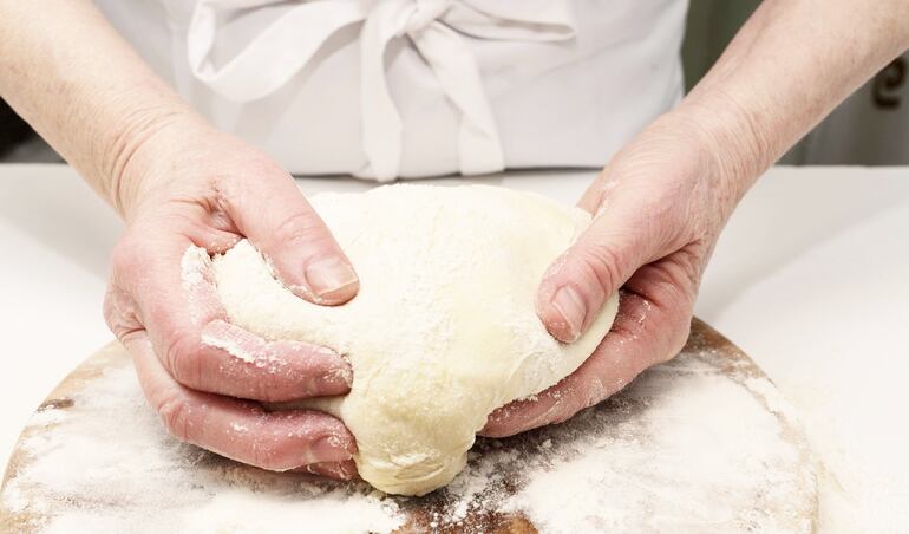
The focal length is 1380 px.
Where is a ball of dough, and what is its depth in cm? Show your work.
Location: (426, 319)
Edge pixels: (242, 326), (589, 220)
Size in pixels = √((589 − 242)² + (326 − 220)²) = 363 px
Real size ≈ 16.0 cm
Distance = focal length × real size ÷ size in pixels = 1380 × 16.0 ÷ 363 = 60.8 cm
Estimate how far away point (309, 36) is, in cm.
79.3
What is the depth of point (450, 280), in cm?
61.2
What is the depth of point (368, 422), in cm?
59.5
